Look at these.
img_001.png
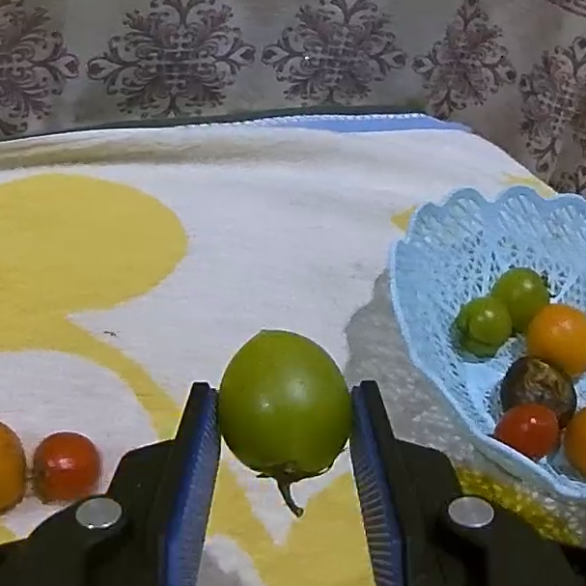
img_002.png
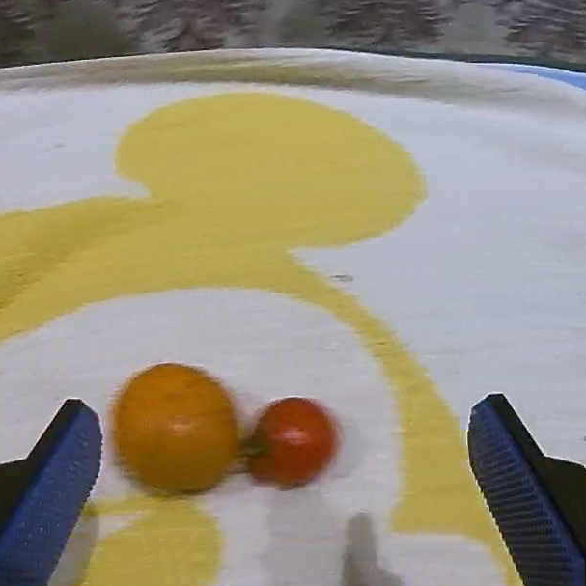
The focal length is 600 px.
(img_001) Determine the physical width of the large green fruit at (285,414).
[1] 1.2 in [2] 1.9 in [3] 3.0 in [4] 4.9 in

[1]

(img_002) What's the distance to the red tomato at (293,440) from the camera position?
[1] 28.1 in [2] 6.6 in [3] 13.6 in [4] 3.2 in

[2]

